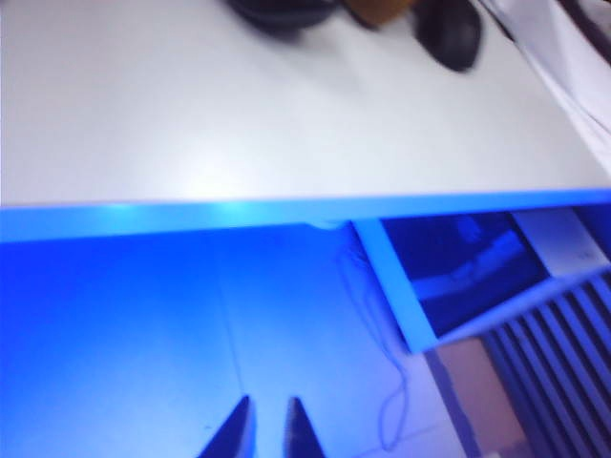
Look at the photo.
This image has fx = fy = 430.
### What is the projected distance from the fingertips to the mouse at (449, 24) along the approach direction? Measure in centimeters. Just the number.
35.8

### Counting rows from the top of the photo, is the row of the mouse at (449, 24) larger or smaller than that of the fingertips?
smaller

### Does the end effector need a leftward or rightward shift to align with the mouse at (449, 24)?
right

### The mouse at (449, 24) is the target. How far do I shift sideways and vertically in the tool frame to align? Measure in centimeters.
12.4 to the right, 5.2 up

